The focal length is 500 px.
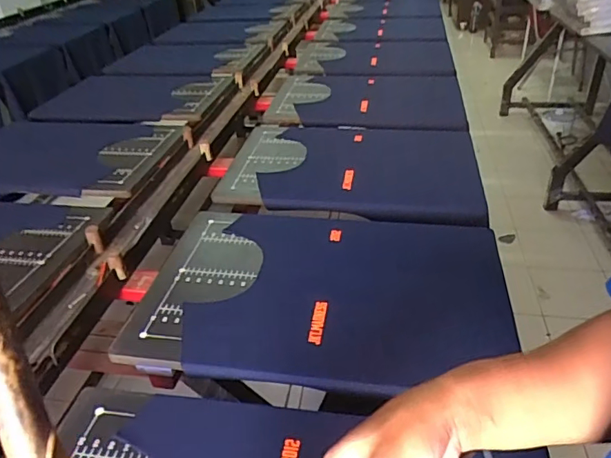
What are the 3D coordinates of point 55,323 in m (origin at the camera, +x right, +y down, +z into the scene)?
(-0.420, 0.160, 0.839)

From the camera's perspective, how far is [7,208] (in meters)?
1.134

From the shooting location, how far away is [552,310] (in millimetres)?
2112

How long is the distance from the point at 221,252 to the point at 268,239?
10.2 cm

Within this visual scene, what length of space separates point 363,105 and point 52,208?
97.3cm

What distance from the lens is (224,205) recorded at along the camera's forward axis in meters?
1.139

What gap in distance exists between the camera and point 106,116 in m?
1.841

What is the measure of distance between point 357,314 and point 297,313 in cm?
9.9

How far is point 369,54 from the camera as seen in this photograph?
2.191m

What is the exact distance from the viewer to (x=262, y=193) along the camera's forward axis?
1160 millimetres

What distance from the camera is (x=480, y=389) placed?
35.1cm

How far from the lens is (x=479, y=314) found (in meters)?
0.777

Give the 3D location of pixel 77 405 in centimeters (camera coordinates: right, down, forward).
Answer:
(-31.1, 24.2, 68.1)

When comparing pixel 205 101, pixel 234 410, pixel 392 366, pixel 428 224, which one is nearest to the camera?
pixel 234 410

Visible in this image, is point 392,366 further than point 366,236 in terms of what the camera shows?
No

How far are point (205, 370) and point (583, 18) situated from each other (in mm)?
2148

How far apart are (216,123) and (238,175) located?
0.393m

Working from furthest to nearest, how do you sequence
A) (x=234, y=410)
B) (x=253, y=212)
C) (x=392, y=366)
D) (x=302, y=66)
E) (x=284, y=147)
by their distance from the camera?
(x=302, y=66), (x=284, y=147), (x=253, y=212), (x=392, y=366), (x=234, y=410)

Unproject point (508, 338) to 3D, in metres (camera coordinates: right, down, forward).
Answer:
(0.294, 0.158, 0.721)

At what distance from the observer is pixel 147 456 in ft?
1.980

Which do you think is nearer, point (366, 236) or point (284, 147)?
point (366, 236)

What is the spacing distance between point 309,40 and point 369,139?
1.190 meters

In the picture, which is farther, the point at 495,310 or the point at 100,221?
the point at 100,221
